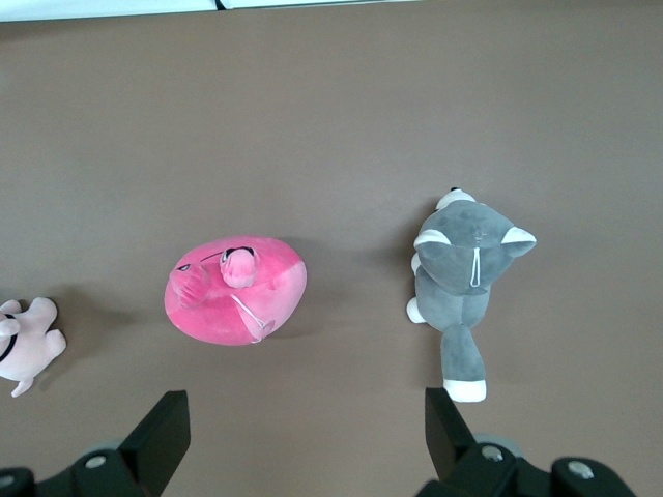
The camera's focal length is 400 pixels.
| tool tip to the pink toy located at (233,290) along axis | 0.292 m |
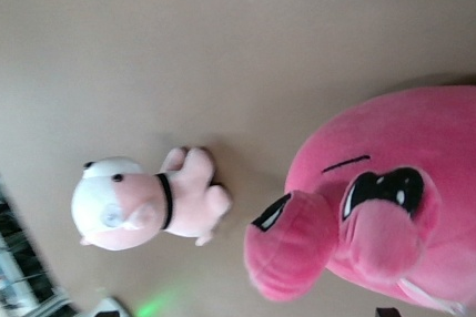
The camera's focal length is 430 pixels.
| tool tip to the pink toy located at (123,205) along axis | 0.316 m |
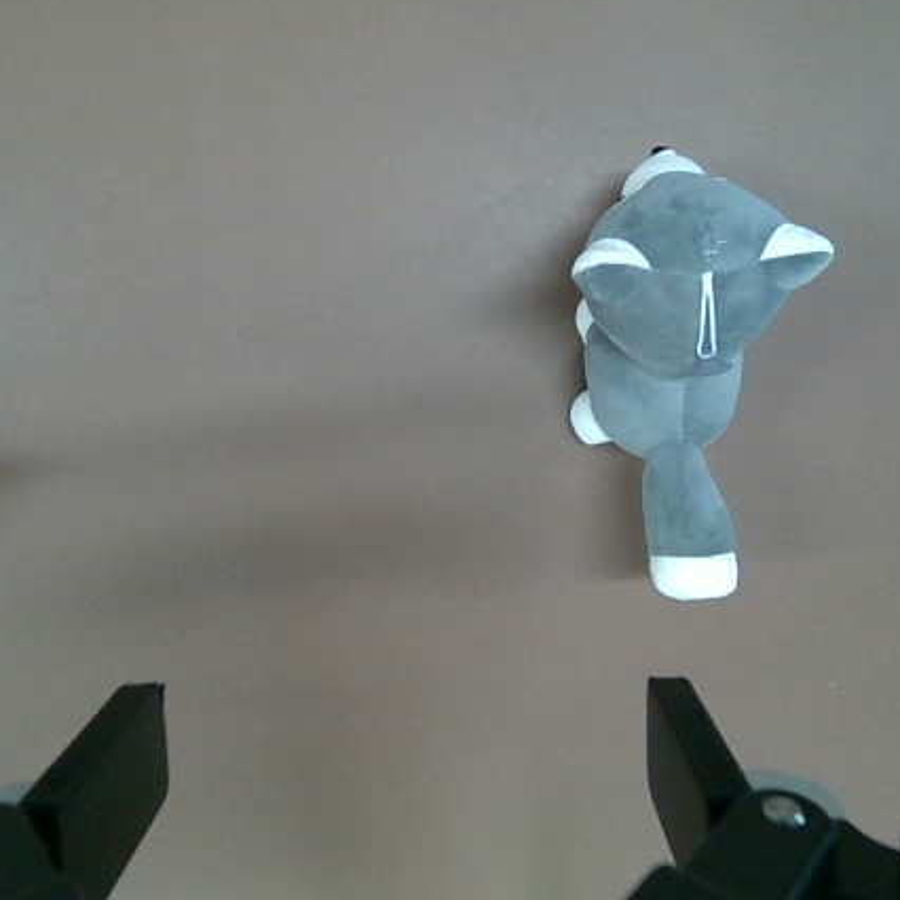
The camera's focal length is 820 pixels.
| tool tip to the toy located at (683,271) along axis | 0.280 m |
